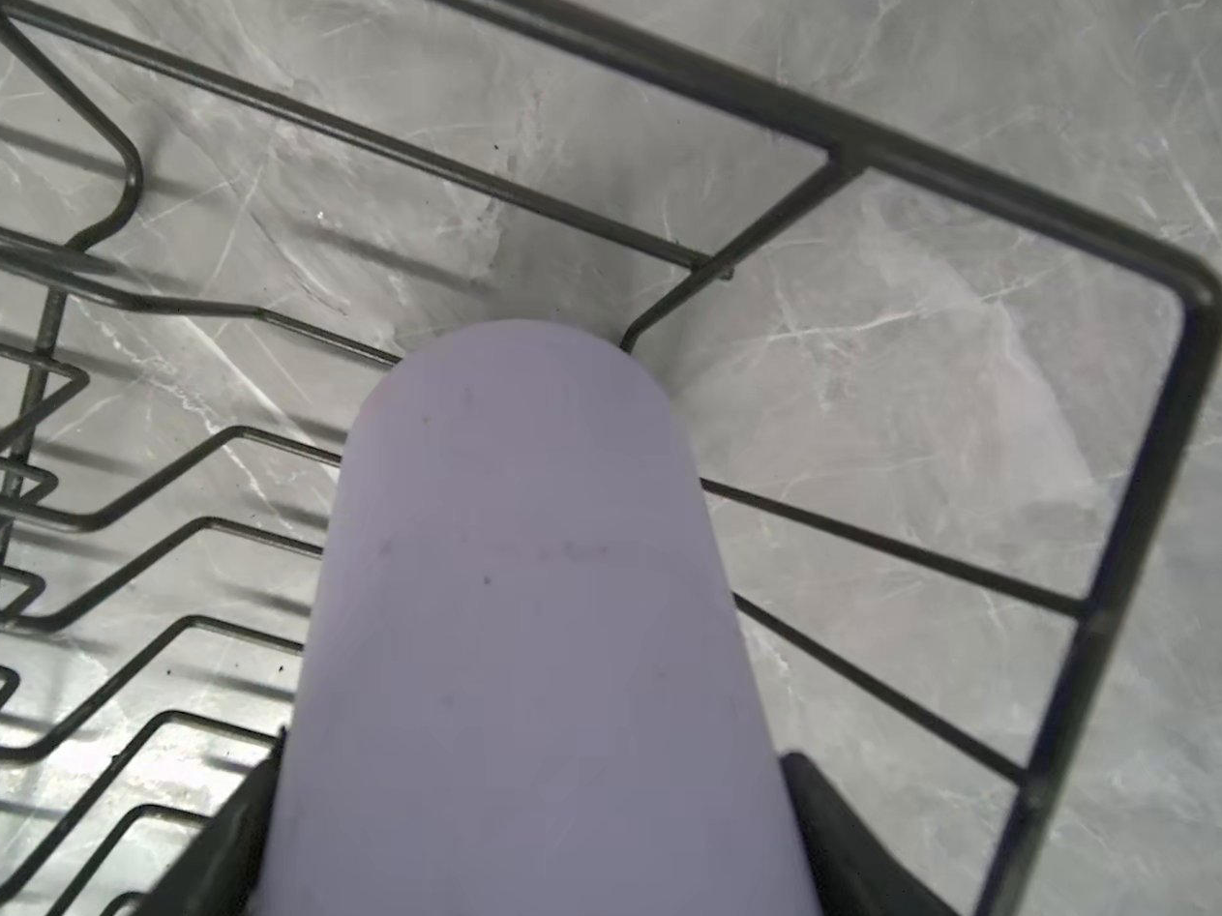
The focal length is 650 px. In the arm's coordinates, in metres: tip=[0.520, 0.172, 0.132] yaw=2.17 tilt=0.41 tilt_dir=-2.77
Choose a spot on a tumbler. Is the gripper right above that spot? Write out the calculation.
Tumbler: pixel (530, 610)
Spot straight below the gripper: (486, 566)
Offset right in the image: about 0.000 m
Offset up in the image: about 0.029 m, ignoring height (the point only appears below the landing spot because of the viewpoint)
Image right, in the arm's axes = (cos(yaw), sin(yaw)) = (cos(2.17), sin(2.17)) = (-0.564, 0.826)
Image up, in the arm's axes = (-sin(yaw), cos(yaw)) = (-0.826, -0.564)
Move = offset right * image right + offset up * image up = 0.000 * (-0.564, 0.826) + 0.029 * (-0.826, -0.564) = (-0.024, -0.016) m
New position = tip + move = (0.520, 0.172) + (-0.024, -0.016) = (0.496, 0.156) m
Distance to move = sqrt((-0.024)^2 + (-0.016)^2) = 0.029 m
Lined up (within 0.02 m)? 0.029 >= 0.02, so no
